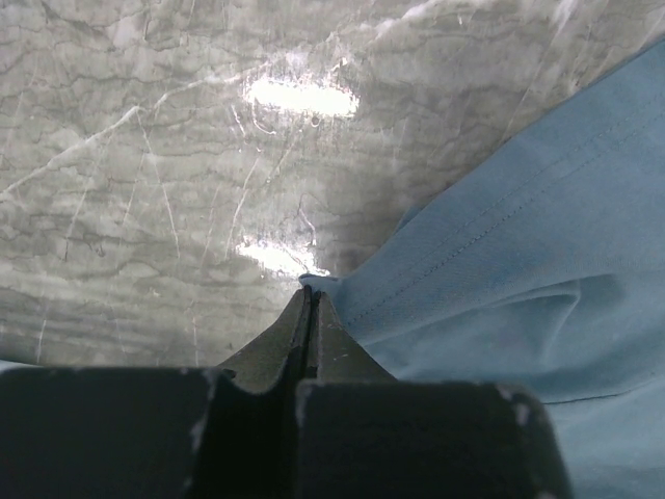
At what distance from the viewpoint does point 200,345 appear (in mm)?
209

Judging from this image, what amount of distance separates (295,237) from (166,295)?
74 millimetres

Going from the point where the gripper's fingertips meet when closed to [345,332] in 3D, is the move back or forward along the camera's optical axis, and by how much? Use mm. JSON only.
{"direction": "back", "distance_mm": 46}

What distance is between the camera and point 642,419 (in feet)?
0.547

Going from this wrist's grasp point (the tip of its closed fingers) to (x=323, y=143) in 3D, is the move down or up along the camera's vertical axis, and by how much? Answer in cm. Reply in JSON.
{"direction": "up", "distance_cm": 6.2}

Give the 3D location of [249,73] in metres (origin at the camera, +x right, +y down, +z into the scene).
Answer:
(-0.033, -0.072, 0.163)

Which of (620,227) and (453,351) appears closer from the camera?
(620,227)

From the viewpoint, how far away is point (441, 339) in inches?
6.33

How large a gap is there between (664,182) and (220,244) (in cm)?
17.2

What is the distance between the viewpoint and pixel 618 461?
0.178 m

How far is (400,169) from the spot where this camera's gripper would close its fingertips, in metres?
0.065

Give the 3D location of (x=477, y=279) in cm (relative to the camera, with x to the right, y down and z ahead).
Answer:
(5.1, 0.9, 14.1)

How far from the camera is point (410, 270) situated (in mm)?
143

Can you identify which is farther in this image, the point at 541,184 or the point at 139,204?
the point at 139,204

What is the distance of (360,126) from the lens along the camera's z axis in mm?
164

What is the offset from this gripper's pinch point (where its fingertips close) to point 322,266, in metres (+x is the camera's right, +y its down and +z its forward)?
(0.002, -0.011, 0.037)

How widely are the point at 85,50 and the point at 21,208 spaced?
8.4 centimetres

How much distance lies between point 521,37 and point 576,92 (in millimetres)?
29

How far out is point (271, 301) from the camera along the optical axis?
195mm

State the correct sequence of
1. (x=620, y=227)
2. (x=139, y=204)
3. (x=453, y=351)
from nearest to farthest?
1. (x=620, y=227)
2. (x=453, y=351)
3. (x=139, y=204)

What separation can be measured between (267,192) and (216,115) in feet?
0.125

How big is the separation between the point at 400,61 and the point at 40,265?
19.9 centimetres

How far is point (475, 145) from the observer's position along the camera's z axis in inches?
6.32

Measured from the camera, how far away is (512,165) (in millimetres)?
143

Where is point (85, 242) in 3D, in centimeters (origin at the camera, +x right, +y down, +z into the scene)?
(-12.0, -0.5, 19.8)

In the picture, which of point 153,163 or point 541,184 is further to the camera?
point 153,163

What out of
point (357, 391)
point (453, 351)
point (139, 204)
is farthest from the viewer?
point (139, 204)
